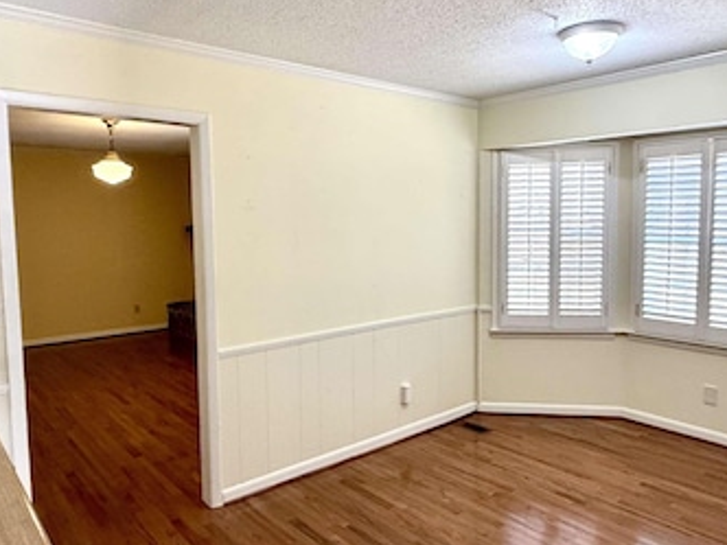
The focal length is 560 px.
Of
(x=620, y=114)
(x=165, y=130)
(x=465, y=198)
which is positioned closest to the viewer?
(x=620, y=114)

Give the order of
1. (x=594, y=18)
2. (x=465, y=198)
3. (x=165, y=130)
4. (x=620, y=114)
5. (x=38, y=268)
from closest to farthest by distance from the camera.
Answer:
(x=594, y=18), (x=620, y=114), (x=465, y=198), (x=165, y=130), (x=38, y=268)

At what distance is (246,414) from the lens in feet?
10.0

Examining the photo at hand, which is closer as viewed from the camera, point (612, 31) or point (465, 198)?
point (612, 31)

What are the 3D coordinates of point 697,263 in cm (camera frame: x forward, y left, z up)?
(363, -220, 6)

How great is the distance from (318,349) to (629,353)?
2.31m

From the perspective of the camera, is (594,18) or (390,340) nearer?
(594,18)

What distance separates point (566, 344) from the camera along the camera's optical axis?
13.6 feet

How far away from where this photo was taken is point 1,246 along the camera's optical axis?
2269mm

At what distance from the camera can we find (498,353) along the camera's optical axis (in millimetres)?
4289

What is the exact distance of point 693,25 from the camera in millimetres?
2610

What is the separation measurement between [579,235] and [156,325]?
19.7 feet

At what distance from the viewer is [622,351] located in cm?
406

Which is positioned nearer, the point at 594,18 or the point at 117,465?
the point at 594,18

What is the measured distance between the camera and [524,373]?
4.24 meters

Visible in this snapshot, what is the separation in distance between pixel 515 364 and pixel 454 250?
1.00 metres

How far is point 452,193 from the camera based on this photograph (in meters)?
4.10

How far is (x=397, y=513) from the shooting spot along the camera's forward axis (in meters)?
2.90

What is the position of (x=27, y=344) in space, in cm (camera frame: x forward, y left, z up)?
(684, 406, -87)

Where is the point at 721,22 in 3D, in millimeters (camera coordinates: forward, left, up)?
(2584, -1689, 1174)

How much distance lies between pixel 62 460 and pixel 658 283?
4.12 m

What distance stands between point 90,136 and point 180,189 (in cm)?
205

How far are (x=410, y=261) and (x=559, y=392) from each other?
154 cm
